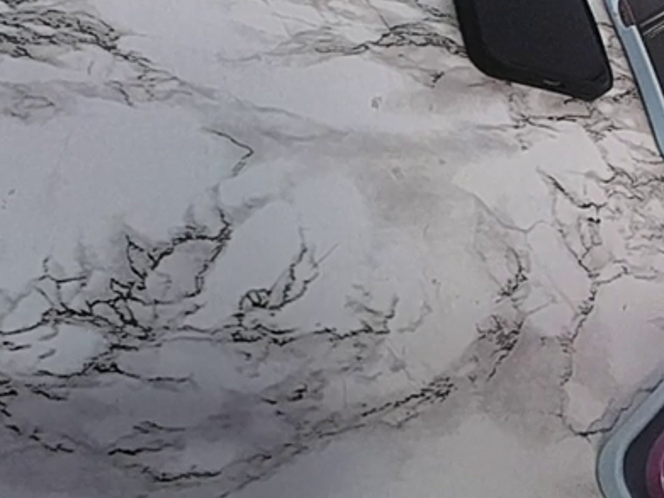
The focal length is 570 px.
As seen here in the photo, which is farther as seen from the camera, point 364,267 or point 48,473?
point 364,267

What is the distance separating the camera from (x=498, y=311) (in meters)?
0.186

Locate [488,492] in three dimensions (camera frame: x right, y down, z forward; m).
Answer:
(0.048, 0.075, 0.162)

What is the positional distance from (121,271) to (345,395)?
72 millimetres

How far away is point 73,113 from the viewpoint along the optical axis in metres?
0.164

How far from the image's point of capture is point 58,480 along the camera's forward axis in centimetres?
12.8

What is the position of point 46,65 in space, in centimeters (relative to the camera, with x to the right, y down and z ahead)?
(-9.3, -6.1, 16.6)

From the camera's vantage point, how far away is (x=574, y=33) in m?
0.239

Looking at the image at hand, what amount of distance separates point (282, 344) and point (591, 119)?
0.175 metres

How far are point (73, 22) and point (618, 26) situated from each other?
264 mm

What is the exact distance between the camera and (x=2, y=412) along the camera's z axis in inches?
5.09

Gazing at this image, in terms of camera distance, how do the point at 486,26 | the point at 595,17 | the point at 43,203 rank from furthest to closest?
the point at 595,17 → the point at 486,26 → the point at 43,203

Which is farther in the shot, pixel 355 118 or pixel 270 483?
pixel 355 118

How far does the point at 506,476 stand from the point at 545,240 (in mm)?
88

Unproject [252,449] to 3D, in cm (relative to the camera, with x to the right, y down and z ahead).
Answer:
(-2.2, 5.3, 14.7)

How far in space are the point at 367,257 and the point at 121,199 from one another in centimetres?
7.6

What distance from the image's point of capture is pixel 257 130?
0.594 feet

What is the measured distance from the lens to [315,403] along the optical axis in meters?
0.156

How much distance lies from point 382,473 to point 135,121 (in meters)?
0.129

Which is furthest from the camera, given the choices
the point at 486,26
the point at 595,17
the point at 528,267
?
the point at 595,17

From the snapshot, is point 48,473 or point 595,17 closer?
point 48,473

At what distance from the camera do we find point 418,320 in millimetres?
175

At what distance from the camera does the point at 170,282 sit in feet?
0.511
